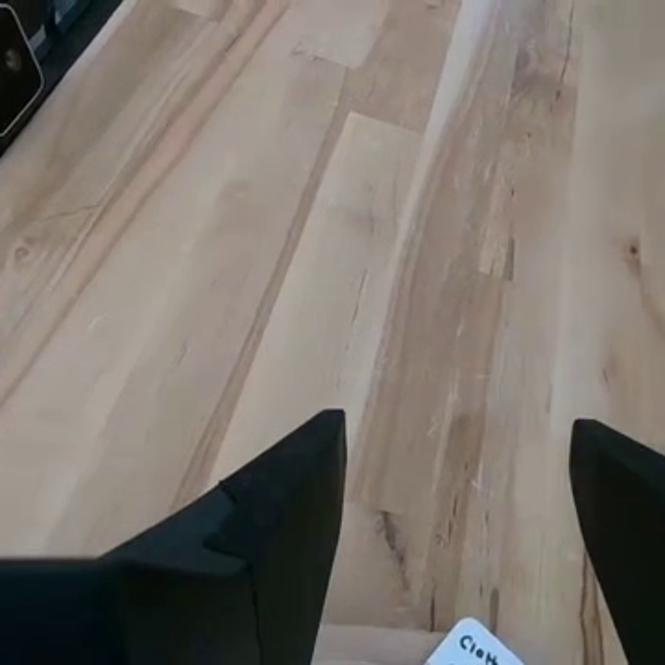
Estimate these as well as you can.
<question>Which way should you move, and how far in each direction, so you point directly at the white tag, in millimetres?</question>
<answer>right by 11 and down by 109</answer>
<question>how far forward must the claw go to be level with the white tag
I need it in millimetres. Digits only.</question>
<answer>56</answer>
